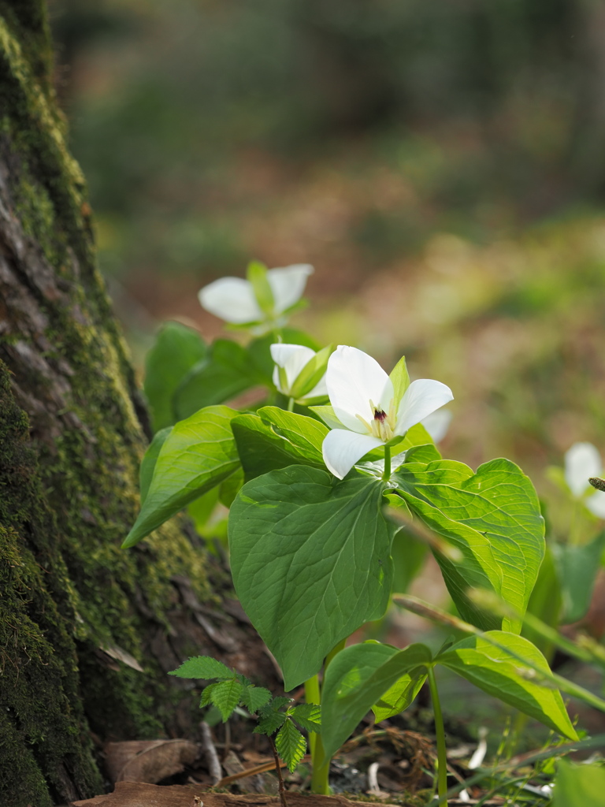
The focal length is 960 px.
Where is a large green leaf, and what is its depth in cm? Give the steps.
Location: (309, 562)
Edges: (305, 679), (311, 468)
Size in the image = √((311 - 305)² + (679 - 468)²) = 211 px
Real size ≈ 10.0 cm
Depth = focal length × real size / size in the image = 960 × 10.0 / 211 = 45.5 cm
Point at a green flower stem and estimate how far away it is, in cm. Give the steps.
Location: (316, 739)
Edges: (317, 793), (339, 642)
Size in the image = √((339 - 317)² + (793 - 642)²) = 153 px
Real size ≈ 8.1 cm
Depth = focal length × real size / size in the image = 960 × 8.1 / 153 = 50.8 cm
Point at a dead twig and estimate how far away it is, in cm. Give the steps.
Location: (254, 771)
Edges: (214, 785), (309, 754)
Size in the image = √((309 - 214)² + (785 - 754)²) = 100 px
Real size ≈ 5.4 cm
Depth = focal length × real size / size in the image = 960 × 5.4 / 100 = 51.8 cm
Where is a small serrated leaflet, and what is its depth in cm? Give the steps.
Location: (203, 669)
Edges: (168, 672), (232, 671)
Size in the image = √((232 - 168)² + (672 - 671)²) = 64 px
Real size ≈ 3.2 cm
Depth = focal length × real size / size in the image = 960 × 3.2 / 64 = 48.0 cm
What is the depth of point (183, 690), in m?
0.597
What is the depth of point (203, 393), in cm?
68.8
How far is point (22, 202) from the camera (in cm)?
61.5
